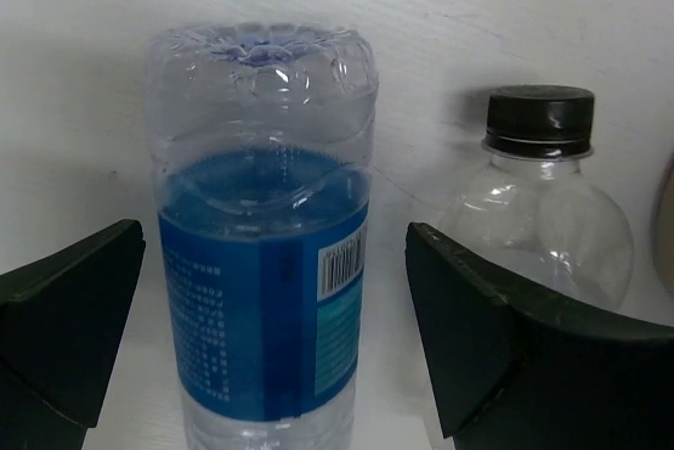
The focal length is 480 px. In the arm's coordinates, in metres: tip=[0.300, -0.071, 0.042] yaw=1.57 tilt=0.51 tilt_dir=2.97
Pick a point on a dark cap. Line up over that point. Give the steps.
Dark cap: pixel (536, 122)
Going straight down, the gripper lands at: (271, 232)
Error right in the picture ≈ 0.078 m
Error up in the picture ≈ 0.034 m
Picture right, in the arm's axes = (cos(yaw), sin(yaw)) = (cos(1.57), sin(1.57)) = (0.001, 1.000)
Picture up, in the arm's axes = (-sin(yaw), cos(yaw)) = (-1.000, 0.001)
Move = error right · picture right + error up · picture up = 0.078 · (0.001, 1.000) + 0.034 · (-1.000, 0.001) = (-0.034, 0.078) m
Target = tip + move = (0.300, -0.071) + (-0.034, 0.078) = (0.266, 0.007) m
Length of the move = √((-0.034)² + 0.078²) = 0.085 m
Already lined up (within 0.02 m)? 0.085 ≥ 0.02, so no
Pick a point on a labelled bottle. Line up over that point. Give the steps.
Labelled bottle: pixel (261, 112)
Going straight down, the gripper lands at: (271, 232)
Error right in the picture ≈ -0.003 m
Error up in the picture ≈ 0.041 m
Picture right, in the arm's axes = (cos(yaw), sin(yaw)) = (cos(1.57), sin(1.57)) = (0.001, 1.000)
Picture up, in the arm's axes = (-sin(yaw), cos(yaw)) = (-1.000, 0.001)
Move = error right · picture right + error up · picture up = -0.003 · (0.001, 1.000) + 0.041 · (-1.000, 0.001) = (-0.041, -0.003) m
Target = tip + move = (0.300, -0.071) + (-0.041, -0.003) = (0.259, -0.074) m
Length of the move = √((-0.041)² + (-0.003)²) = 0.041 m
Already lined up (within 0.02 m)? 0.041 ≥ 0.02, so no
